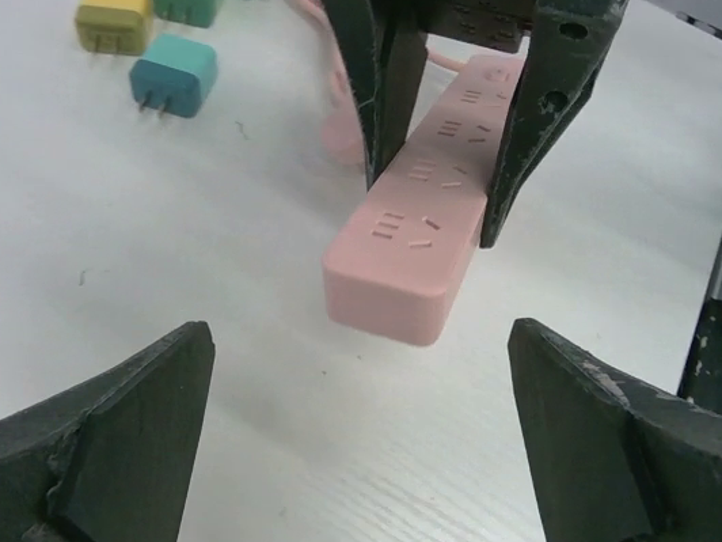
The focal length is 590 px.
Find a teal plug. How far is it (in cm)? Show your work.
Location: (174, 69)
Endpoints: (166, 112), (180, 37)
Span in pixels = √((180 − 166)² + (112 − 37)²) = 76 px
Real span ≈ 4.9 cm
Depth = focal length × real span / span in pixels = 590 × 4.9 / 76 = 38.0 cm
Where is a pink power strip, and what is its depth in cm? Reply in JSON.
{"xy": [396, 257], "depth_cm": 19.3}
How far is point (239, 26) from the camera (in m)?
0.43
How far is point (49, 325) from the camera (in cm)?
29.2
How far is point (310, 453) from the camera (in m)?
0.28
